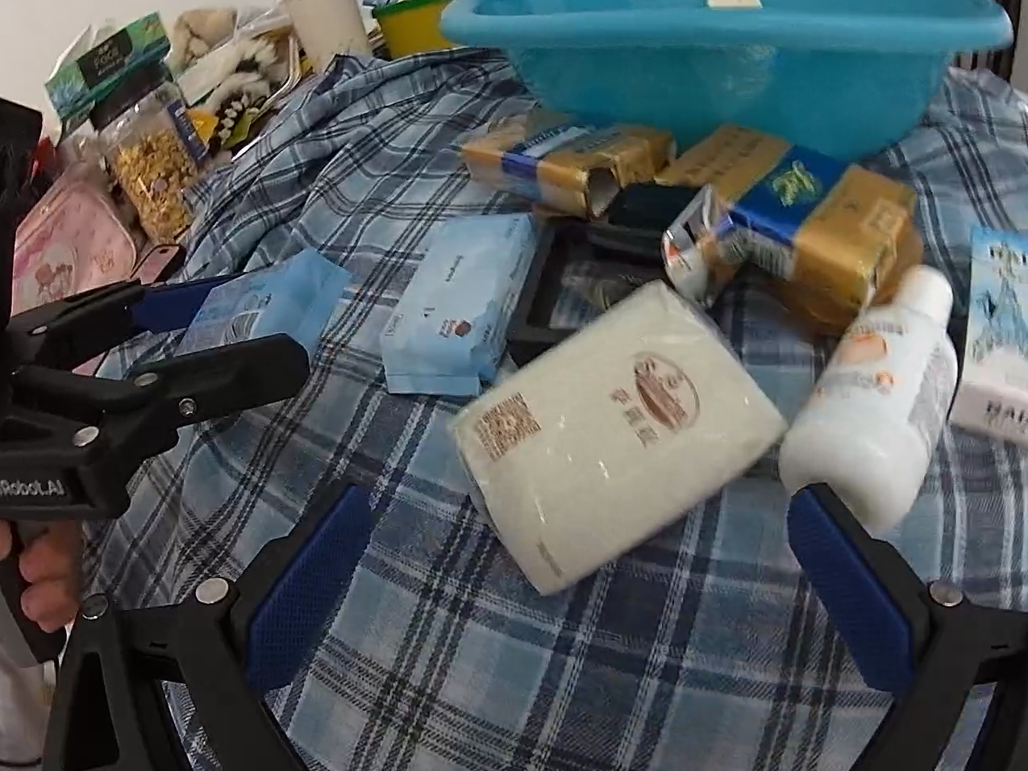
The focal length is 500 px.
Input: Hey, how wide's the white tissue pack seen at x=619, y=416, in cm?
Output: Something like 7.4 centimeters.
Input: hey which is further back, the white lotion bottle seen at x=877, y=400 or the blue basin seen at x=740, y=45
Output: The blue basin.
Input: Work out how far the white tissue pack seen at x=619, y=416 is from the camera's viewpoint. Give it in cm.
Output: That's 12.1 centimeters.
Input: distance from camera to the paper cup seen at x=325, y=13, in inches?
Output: Its depth is about 15.5 inches.
